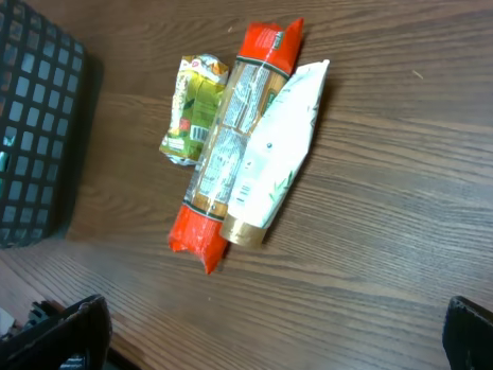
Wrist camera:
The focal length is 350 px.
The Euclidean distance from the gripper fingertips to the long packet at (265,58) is 0.34 m.
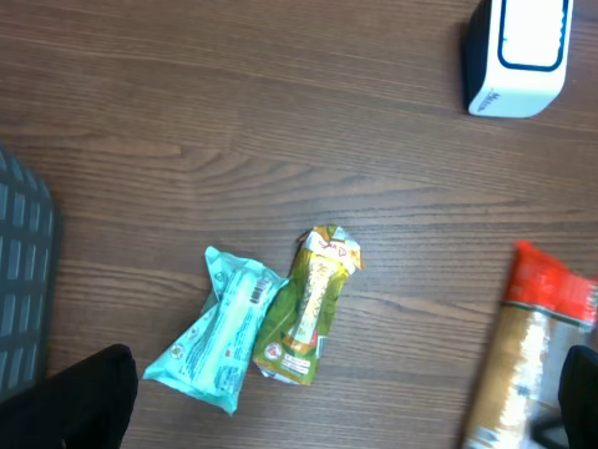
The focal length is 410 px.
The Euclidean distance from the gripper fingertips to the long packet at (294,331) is 0.26 m.
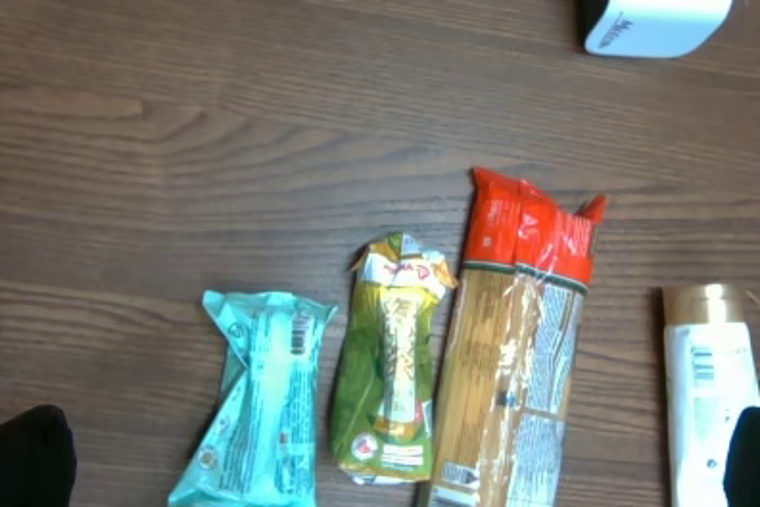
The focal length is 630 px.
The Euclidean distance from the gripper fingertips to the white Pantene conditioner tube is 0.36 m.
